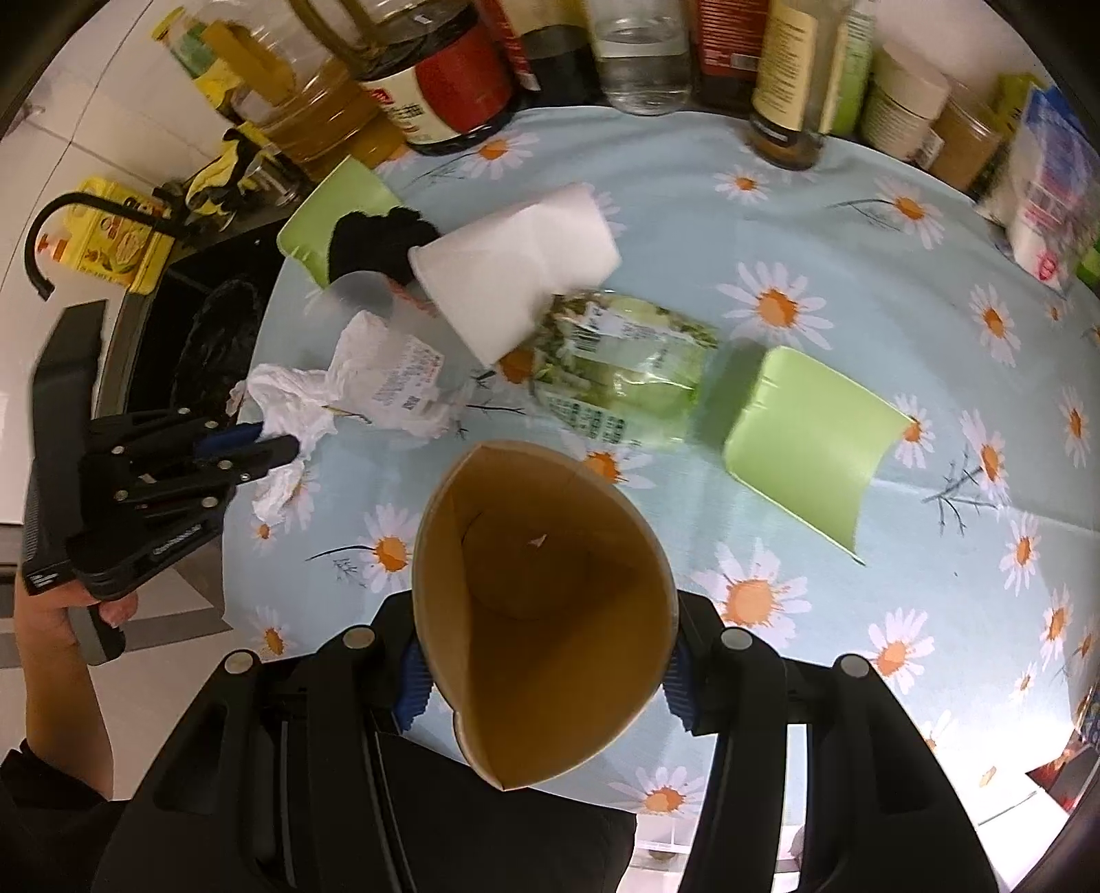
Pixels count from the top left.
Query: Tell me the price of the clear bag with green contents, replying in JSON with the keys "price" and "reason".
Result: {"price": null, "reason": "The photo doesn't show what the bag cost, so I can't tell."}
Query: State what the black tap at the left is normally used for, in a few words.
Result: Running water into the sink.
Query: Say which is more distant from the camera: the green snack wrapper seen at (619, 384) or the squashed brown paper cup seen at (542, 605).
Result: the green snack wrapper
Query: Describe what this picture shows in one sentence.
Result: A black gripper holds a crumpled brown paper cup over a blue daisy-patterned cloth scattered with a white cup, green curved pieces, a clear bag of greens and other litter, with bottles along the far edge.
Query: Say how far the green snack wrapper seen at (619, 384) is from the squashed brown paper cup seen at (542, 605). Give it in cm.
Result: 11.1cm
